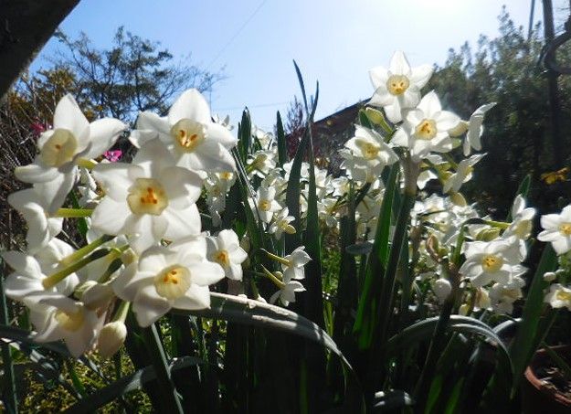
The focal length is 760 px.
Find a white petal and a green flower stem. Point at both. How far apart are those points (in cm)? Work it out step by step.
White petal: pixel (180, 185), depth ≈ 26.2 cm
Green flower stem: pixel (72, 269), depth ≈ 27.7 cm
Gap across the image ≈ 5.1 cm
Depth gap = 27.7 − 26.2 = 1.5 cm
Total distance = √(gap across the image² + depth gap²) = √(5.1² + 1.5²) = 5.3 cm
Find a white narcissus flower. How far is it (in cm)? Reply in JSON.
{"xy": [68, 149], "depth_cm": 26.7}
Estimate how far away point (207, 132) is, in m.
0.286
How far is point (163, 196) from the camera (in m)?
0.261
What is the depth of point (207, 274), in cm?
27.8
